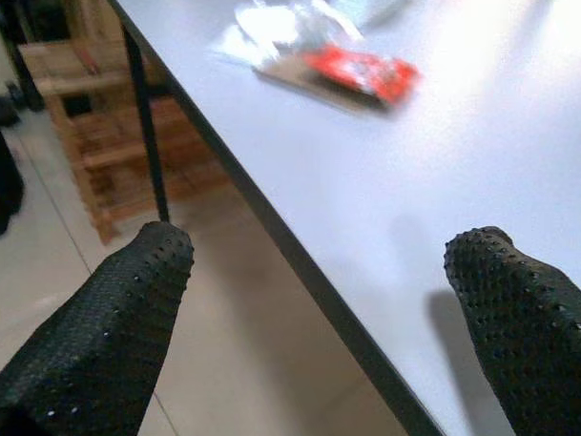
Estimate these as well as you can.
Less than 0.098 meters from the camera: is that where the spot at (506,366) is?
Yes.
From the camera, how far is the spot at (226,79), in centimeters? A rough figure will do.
24 centimeters.
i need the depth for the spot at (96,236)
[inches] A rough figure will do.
39 inches.
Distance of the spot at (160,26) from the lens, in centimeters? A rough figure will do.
30 centimeters.
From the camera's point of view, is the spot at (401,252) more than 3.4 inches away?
Yes.
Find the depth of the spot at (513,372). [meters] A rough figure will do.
0.07 meters.
